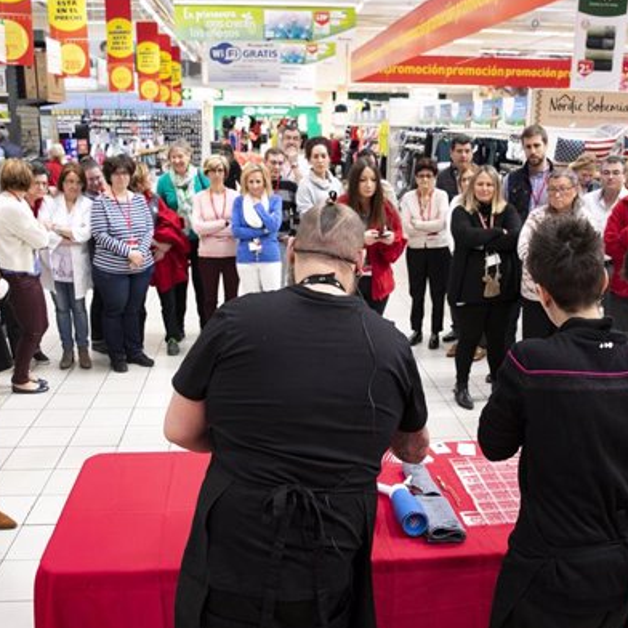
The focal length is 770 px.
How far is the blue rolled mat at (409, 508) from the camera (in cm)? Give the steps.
Edges: (397, 487), (421, 536)
Real span ≈ 16.0 cm
Apparent span = √((421 - 397)² + (536 - 487)²) = 55 px
Distance = focal length × real span / apparent span = 770 × 16.0 / 55 = 224.0 cm
